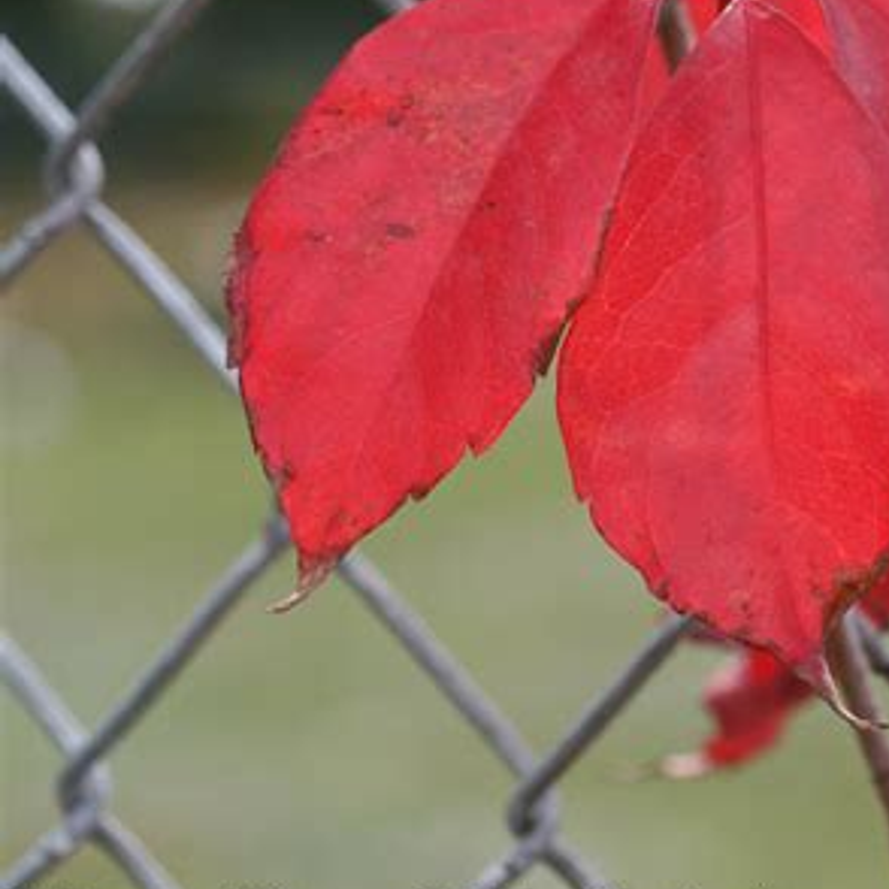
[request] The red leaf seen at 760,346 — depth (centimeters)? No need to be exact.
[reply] around 51 centimeters
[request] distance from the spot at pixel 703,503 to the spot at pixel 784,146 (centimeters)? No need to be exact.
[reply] around 4 centimeters
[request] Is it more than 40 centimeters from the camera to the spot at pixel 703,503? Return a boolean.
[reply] true
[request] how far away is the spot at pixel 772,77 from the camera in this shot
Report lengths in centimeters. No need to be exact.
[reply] around 51 centimeters
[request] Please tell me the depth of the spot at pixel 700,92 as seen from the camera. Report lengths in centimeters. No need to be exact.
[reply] around 51 centimeters
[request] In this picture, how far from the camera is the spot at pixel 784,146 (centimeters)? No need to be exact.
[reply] around 51 centimeters
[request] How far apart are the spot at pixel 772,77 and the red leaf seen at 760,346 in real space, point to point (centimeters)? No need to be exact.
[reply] around 3 centimeters
